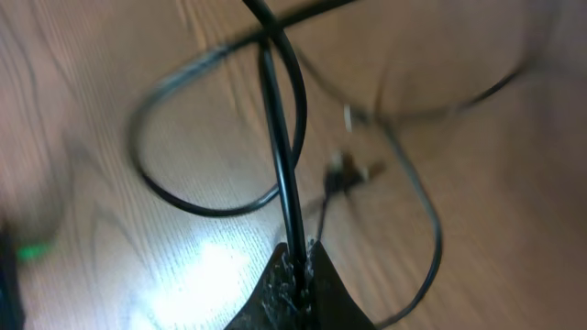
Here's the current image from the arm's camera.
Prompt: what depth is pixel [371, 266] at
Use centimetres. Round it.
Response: The depth is 27 centimetres.

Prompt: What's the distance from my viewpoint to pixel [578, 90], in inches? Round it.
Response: About 10 inches.

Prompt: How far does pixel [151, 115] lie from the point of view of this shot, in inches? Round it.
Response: Roughly 14 inches from the viewpoint.

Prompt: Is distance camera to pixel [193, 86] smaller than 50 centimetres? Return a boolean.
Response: True

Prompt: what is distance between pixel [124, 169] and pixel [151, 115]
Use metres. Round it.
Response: My estimate is 0.07 metres.

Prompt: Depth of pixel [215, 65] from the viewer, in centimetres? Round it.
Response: It's about 35 centimetres away.

